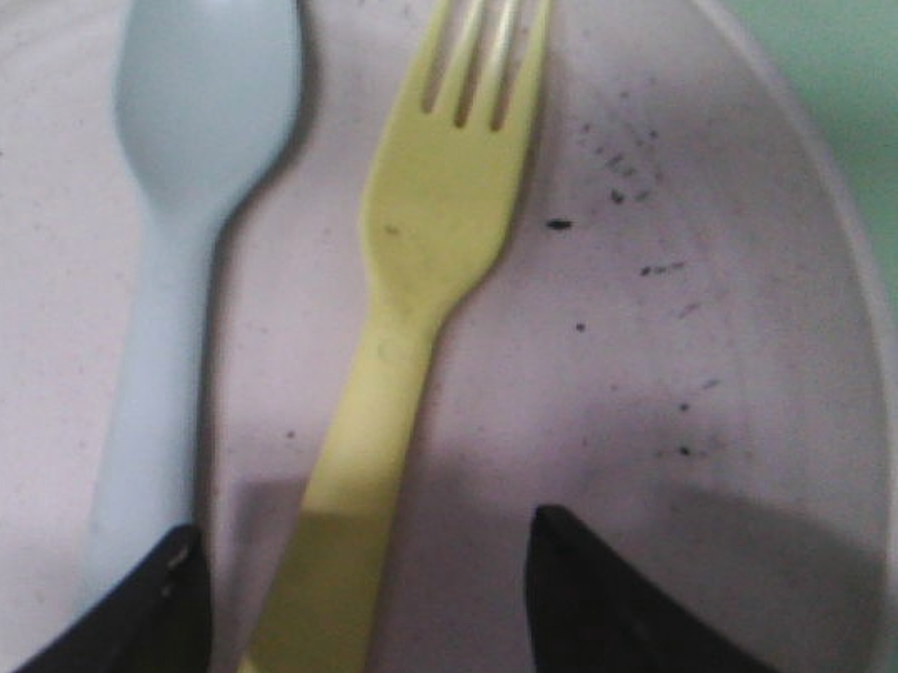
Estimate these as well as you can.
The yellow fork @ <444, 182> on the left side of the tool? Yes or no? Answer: No.
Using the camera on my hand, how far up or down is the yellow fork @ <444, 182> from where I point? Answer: Around 2.0 inches up, I think.
